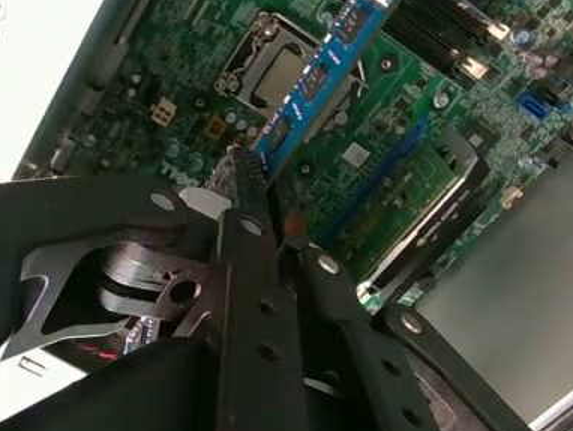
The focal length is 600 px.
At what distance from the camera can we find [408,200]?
0.320 metres

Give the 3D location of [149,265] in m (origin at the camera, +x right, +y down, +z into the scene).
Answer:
(-0.026, 0.009, 0.112)

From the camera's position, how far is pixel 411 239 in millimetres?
311

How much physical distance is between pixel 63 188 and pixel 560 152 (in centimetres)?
32.7

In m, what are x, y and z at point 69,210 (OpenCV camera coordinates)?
(-0.037, -0.001, 0.098)

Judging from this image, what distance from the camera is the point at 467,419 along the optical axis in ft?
0.360

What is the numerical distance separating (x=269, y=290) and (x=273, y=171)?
6.4cm

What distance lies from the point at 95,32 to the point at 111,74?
0.132 m

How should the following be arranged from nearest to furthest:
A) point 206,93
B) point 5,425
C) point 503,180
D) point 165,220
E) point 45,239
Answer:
point 5,425 → point 45,239 → point 165,220 → point 206,93 → point 503,180

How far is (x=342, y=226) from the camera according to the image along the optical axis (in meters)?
0.369

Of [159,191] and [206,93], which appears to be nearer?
[159,191]

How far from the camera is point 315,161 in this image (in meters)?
0.364

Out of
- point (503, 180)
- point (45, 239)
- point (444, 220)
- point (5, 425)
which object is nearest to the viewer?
point (5, 425)

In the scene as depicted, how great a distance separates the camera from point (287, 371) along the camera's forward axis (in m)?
0.084

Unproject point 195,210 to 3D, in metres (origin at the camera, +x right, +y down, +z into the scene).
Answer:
(-0.019, -0.001, 0.125)

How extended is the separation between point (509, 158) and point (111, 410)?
0.343m

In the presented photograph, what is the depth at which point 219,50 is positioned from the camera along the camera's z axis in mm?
329

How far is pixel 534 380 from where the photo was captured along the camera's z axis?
308 mm

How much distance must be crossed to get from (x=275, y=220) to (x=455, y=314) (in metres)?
0.268

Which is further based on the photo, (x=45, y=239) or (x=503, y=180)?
(x=503, y=180)

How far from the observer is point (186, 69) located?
0.333m

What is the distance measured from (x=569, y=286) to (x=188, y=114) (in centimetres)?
22.4
